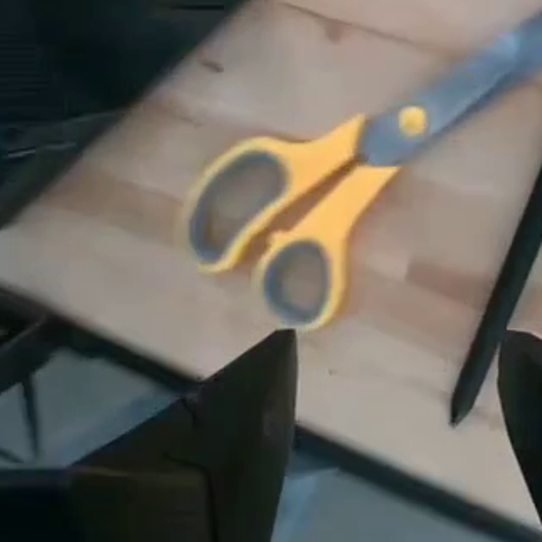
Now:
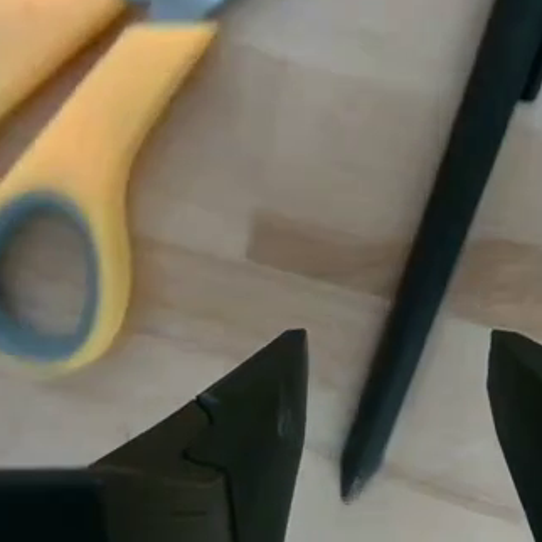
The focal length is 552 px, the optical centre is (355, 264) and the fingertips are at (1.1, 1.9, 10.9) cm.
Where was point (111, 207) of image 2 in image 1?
[341, 249]
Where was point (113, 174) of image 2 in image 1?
[343, 233]
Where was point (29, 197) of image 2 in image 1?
[300, 240]
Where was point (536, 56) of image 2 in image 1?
out of view
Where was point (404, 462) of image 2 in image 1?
[487, 407]
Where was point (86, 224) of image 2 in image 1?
[327, 256]
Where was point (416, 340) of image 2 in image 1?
[495, 336]
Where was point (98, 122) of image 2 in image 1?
[339, 208]
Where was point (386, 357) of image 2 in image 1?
[479, 344]
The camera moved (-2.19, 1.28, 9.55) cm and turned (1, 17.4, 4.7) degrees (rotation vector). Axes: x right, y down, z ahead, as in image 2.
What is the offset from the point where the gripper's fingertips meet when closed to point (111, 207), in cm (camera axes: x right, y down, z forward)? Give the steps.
Same point in image 1: (341, 249)
Lens distortion: small
Without the rotation = (341, 249) rotated by (-1, -17.4, -4.7) degrees = (166, 267)
Disparity in y = 267 - 207 = 60 px
Pixels from centre = 267 - 264 = 3 px
Depth = (focal length * move down - pixels from centre * move ahead) / disparity = (552 * 1.28 - 3 * 9.55) / 60 = (706.56 - 28.65) / 60 = 677.91 / 60 = 11.3 cm
Right of the camera = (x - centre x) * depth / focal length = (111 - 355) * 11.3 / 552 = -5.0 cm
Down from the camera = (y - centre y) * depth / focal length = (207 - 264) * 11.3 / 552 = -1.2 cm
Offset = (right, down, depth) - fingertips = (-5.0, -1.2, 11.3) - (1.1, 1.9, 10.9) = (-6.1, -3.1, 0.4) cm
Is that point where the fingertips would close? no
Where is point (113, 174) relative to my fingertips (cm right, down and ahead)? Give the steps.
Same point in image 1: (343, 233)
Lens distortion: small
Without the rotation = (343, 233) rotated by (-1, -17.4, -4.7) degrees = (167, 250)
Disparity in y = 250 - 174 = 76 px
Pixels from centre = 250 - 264 = -14 px
Depth = (focal length * move down - pixels from centre * move ahead) / disparity = (552 * 1.28 - (-14) * 9.55) / 76 = (706.56 - (-133.7)) / 76 = 840.26 / 76 = 11.1 cm
Right of the camera = (x - centre x) * depth / focal length = (113 - 355) * 11.1 / 552 = -4.9 cm
Down from the camera = (y - centre y) * depth / focal length = (174 - 264) * 11.1 / 552 = -1.8 cm
Offset = (right, down, depth) - fingertips = (-4.9, -1.8, 11.1) - (1.1, 1.9, 10.9) = (-6.0, -3.7, 0.2) cm
Is that point where the fingertips would close? no
